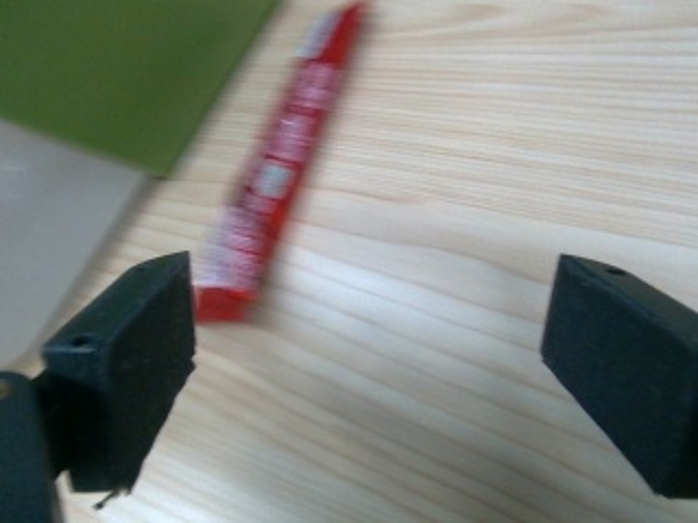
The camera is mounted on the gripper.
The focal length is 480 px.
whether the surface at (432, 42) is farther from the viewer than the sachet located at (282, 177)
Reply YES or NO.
YES.
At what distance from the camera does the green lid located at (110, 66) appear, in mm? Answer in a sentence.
The depth of the green lid located at (110, 66) is 153 mm.
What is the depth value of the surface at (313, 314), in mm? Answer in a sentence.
Seen from the camera, the surface at (313, 314) lies at a depth of 145 mm.
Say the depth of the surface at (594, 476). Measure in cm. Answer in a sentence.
The estimated depth of the surface at (594, 476) from the camera is 11 cm.
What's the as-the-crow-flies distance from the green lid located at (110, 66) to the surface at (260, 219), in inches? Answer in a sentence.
Measured in 3D, the distance from the green lid located at (110, 66) to the surface at (260, 219) is 3 in.
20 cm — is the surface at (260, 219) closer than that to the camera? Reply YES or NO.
YES.
